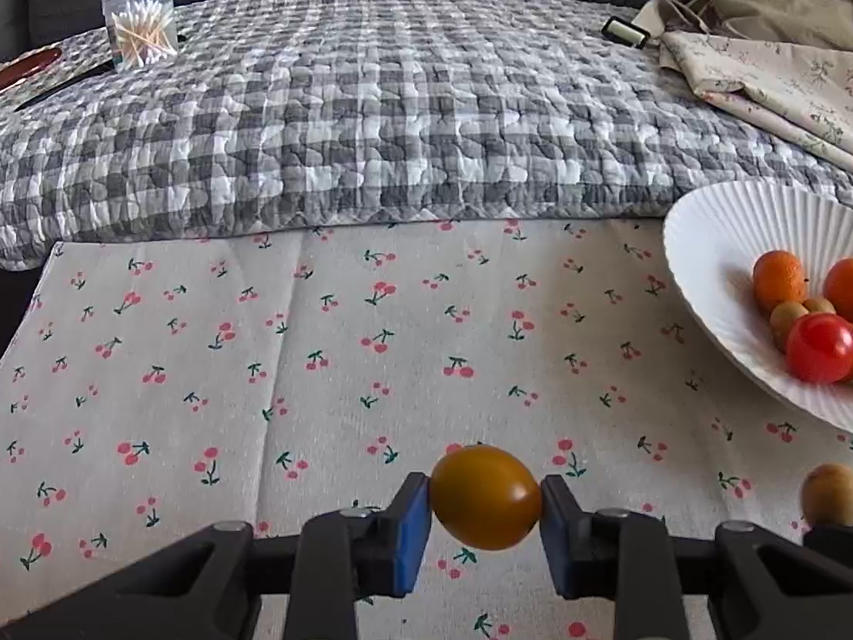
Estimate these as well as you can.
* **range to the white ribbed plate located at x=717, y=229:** 32.2 cm.
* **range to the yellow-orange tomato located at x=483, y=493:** 13.7 cm.
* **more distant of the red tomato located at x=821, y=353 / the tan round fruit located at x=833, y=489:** The red tomato.
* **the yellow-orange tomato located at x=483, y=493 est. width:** 2.9 cm.
